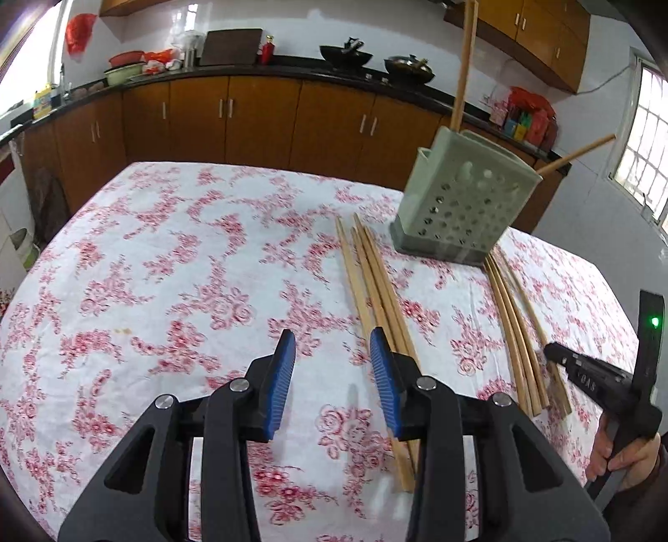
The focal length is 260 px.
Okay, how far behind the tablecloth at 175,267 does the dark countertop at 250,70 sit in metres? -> 0.750
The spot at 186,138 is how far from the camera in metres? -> 1.162
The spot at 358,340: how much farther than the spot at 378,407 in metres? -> 0.036
